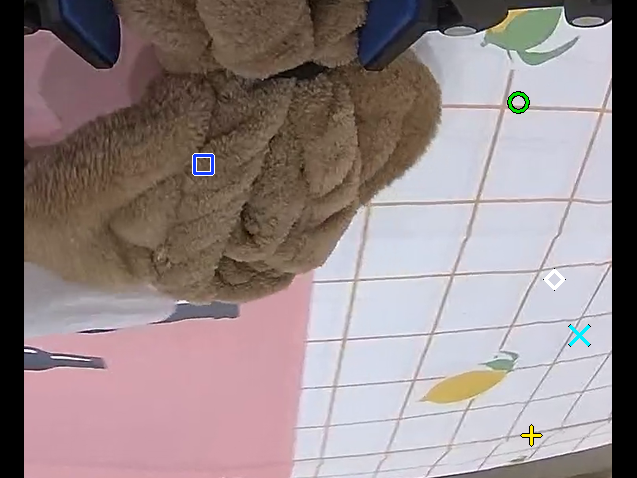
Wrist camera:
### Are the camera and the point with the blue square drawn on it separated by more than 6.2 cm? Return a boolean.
True

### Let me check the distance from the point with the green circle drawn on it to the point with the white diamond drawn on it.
12.1 cm.

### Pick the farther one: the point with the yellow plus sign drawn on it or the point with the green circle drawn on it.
The point with the yellow plus sign drawn on it.

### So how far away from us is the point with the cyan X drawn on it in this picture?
34.5 cm.

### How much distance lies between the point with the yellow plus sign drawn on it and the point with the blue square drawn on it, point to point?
41.4 cm.

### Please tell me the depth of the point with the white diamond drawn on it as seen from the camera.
30.1 cm.

